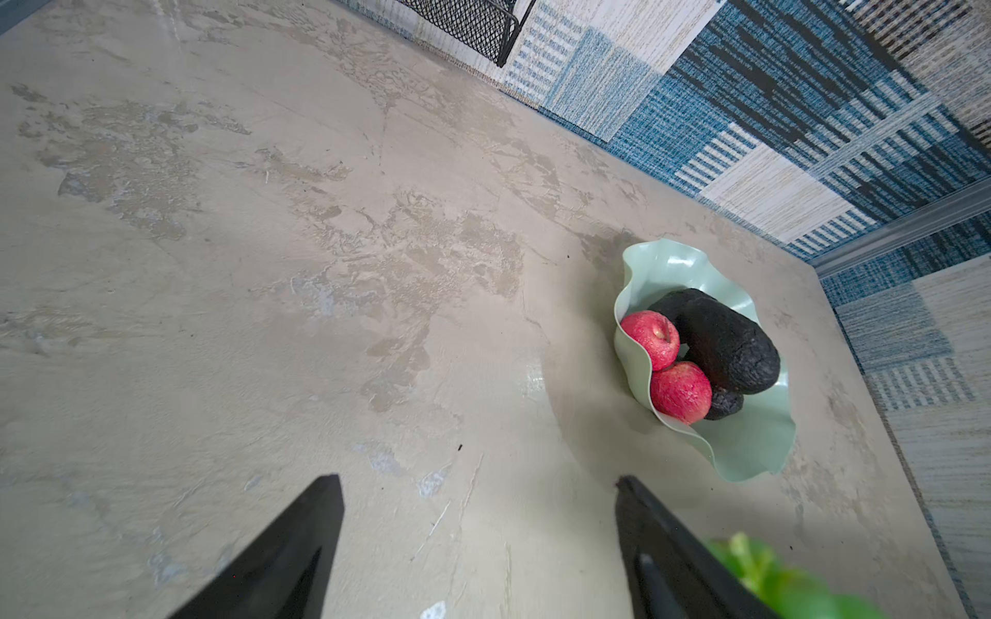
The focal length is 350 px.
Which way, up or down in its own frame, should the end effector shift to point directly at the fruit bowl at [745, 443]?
down

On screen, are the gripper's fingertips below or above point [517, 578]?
above

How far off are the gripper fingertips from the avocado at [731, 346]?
about 31.7 cm

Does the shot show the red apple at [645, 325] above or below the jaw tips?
above

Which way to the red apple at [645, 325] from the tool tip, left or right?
right

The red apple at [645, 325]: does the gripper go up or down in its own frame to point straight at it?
down

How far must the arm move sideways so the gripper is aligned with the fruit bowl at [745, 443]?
right: 26.1 cm

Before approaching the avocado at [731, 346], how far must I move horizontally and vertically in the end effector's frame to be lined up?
right: 23.1 cm and down: 8.8 cm

